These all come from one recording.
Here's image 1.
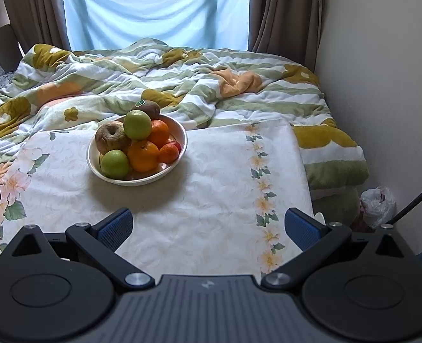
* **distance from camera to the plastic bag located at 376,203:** 67.5cm.
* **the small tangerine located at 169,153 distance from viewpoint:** 39.6cm.
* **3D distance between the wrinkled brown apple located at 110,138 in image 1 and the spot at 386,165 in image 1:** 86.7cm.
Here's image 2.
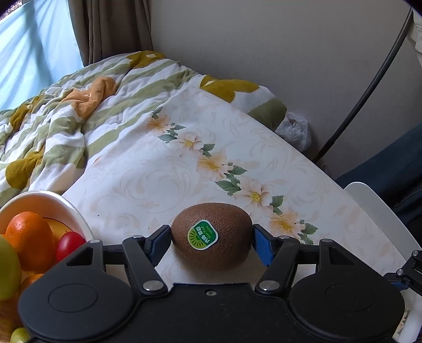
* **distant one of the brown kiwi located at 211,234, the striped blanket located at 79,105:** The striped blanket.
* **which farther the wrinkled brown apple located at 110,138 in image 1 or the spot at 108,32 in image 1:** The spot at 108,32 in image 1.
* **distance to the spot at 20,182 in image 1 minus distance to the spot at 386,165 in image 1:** -30.8cm.
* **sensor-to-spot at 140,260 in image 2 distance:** 7.7cm.
